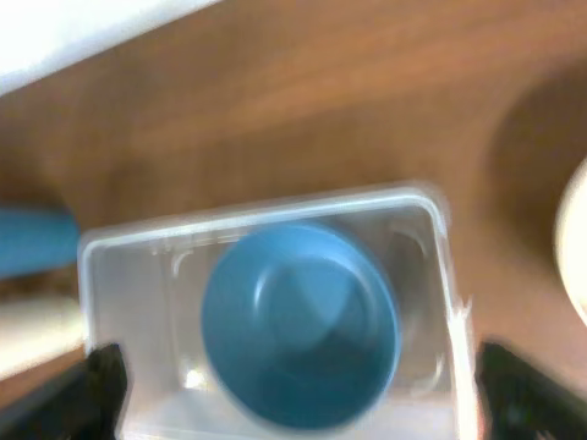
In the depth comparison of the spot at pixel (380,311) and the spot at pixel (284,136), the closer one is the spot at pixel (380,311).
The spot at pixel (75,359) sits 51.7 cm from the camera.
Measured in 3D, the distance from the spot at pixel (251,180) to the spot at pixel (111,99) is 22.7 cm.
